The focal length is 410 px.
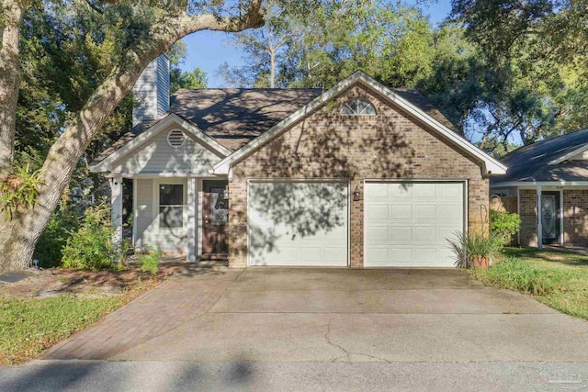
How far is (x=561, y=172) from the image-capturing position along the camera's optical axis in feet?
49.9

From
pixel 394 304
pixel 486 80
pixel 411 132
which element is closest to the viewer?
pixel 394 304

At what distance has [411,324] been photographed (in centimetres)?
613

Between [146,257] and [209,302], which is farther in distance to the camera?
[146,257]

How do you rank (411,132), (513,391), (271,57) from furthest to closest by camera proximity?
(271,57), (411,132), (513,391)

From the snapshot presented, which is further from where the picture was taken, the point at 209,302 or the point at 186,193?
the point at 186,193

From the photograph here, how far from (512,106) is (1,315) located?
27.9m

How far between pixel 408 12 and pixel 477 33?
6.10m

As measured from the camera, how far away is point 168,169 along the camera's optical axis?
11930mm

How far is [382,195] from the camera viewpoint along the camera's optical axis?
432 inches

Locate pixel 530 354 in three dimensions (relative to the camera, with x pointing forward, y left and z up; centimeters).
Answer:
(492, -285, -191)

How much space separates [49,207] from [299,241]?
6.00 meters

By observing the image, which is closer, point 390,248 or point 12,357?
point 12,357

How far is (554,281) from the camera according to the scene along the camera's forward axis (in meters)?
8.45

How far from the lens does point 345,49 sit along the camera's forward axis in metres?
24.0

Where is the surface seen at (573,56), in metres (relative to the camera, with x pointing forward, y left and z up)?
(12.23, -8.37, 4.18)

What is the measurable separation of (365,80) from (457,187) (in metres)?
3.77

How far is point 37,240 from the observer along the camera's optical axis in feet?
29.6

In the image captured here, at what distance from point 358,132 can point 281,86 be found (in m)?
20.8

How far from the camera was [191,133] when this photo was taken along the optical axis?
1178 centimetres

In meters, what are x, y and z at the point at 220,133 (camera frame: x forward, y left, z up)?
(13.22, 2.39, 2.02)

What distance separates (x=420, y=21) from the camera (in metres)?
9.18

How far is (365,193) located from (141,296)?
19.9ft
